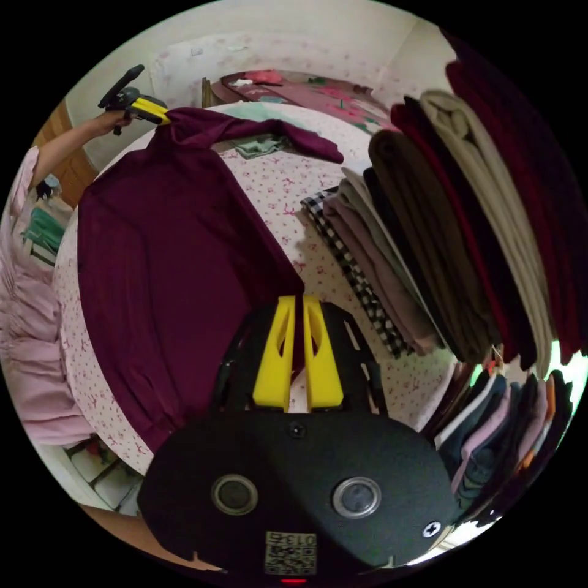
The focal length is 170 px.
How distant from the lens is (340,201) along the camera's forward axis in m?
0.213

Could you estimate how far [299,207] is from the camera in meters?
0.305

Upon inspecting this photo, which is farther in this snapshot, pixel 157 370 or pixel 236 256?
pixel 236 256

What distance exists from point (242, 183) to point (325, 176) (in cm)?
19.3

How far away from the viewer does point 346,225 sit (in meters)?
0.243

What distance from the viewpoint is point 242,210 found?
26.9cm

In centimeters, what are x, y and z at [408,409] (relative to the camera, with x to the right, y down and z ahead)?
(23.6, 23.0, 26.4)

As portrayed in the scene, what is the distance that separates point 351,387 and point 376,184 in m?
0.201

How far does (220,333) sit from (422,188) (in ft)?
0.954

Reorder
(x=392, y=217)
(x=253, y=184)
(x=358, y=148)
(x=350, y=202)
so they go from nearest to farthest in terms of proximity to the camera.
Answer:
(x=392, y=217), (x=350, y=202), (x=253, y=184), (x=358, y=148)

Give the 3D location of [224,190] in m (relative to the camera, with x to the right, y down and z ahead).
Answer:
(-0.136, -0.208, 0.276)

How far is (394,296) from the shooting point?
230 millimetres

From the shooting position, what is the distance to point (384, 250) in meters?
0.212

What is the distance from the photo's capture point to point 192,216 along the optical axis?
0.834ft

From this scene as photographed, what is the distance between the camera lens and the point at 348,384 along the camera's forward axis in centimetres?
6.4

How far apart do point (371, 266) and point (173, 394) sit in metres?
0.346

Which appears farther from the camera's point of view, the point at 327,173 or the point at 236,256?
the point at 327,173

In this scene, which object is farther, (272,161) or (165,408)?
(272,161)

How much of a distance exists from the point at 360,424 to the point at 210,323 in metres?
0.232

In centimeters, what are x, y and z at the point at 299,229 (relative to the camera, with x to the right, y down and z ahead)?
(0.8, -12.4, 29.4)

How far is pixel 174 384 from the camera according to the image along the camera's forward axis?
191 mm

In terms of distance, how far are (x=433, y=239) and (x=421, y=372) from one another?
293 mm

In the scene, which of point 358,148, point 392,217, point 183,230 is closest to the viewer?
point 392,217
